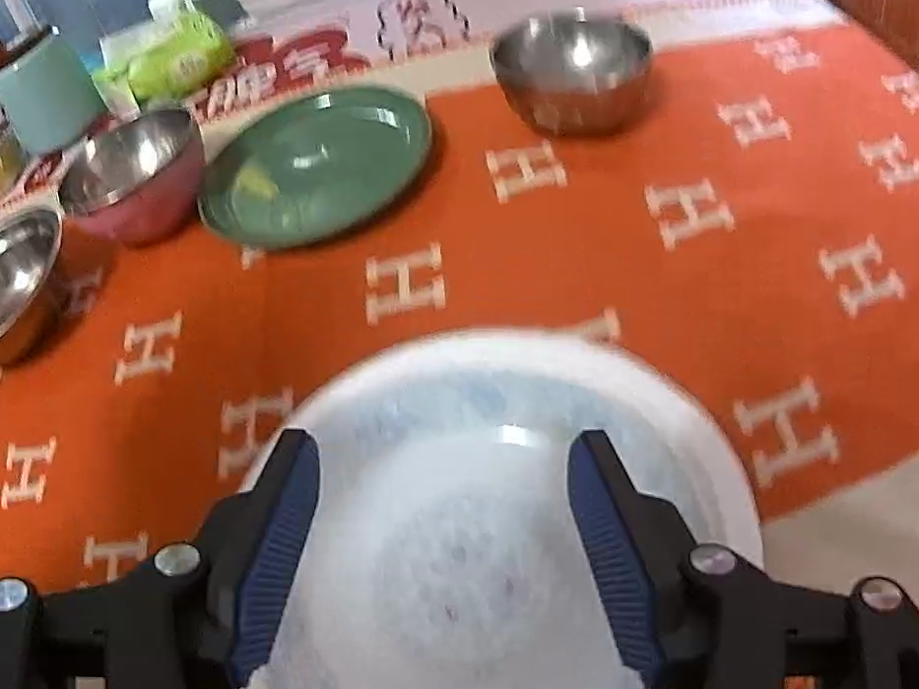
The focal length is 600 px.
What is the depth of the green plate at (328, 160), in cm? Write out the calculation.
True span ≈ 17.5 cm
Opposite edges: (203, 220), (426, 115)
Span in pixels = √((426 - 203)² + (220 - 115)²) = 246 px
Distance from the camera = focal length · true span / span in pixels = 600 · 17.5 / 246 = 42.7 cm
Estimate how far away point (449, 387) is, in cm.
28.4
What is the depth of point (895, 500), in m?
0.204
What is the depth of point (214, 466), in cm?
29.0
